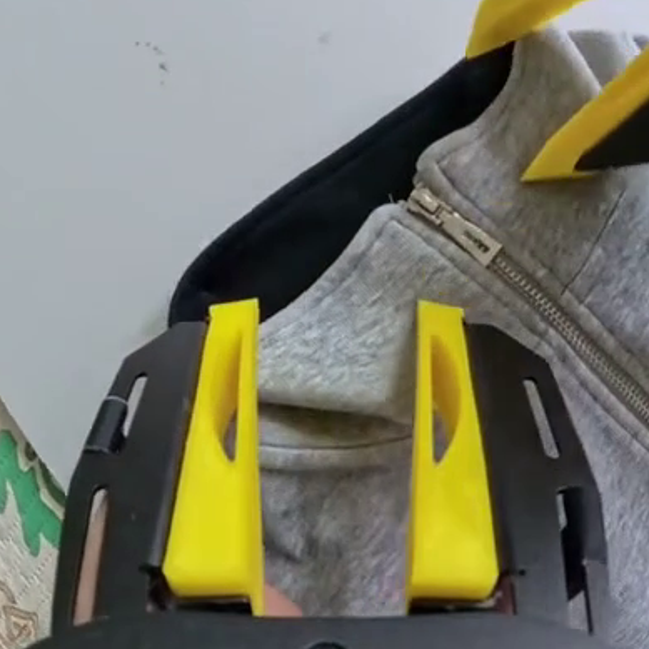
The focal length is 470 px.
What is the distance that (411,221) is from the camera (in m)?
0.187

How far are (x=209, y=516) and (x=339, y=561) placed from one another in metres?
0.110

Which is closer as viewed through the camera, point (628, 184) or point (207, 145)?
point (628, 184)

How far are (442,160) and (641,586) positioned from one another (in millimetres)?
204

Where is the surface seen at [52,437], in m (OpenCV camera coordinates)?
(-0.128, 0.055, 0.197)

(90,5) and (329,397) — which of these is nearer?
(329,397)

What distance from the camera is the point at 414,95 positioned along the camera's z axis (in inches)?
8.36

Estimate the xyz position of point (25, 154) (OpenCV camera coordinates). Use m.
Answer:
(-0.173, -0.095, 0.226)

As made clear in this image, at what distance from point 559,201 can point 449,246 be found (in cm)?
5.1

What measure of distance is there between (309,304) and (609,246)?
0.130 m

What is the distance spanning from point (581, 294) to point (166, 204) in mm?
191

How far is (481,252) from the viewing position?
0.182 m

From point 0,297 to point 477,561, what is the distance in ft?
0.812

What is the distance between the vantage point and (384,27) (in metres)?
0.221

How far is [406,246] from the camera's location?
0.185 meters

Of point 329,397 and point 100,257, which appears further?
point 100,257

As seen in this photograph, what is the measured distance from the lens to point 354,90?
215 millimetres

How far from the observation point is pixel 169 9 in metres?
0.237

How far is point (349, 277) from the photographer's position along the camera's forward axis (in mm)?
185

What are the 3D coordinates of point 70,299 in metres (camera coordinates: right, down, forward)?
(-0.123, -0.011, 0.207)

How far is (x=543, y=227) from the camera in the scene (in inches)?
6.97
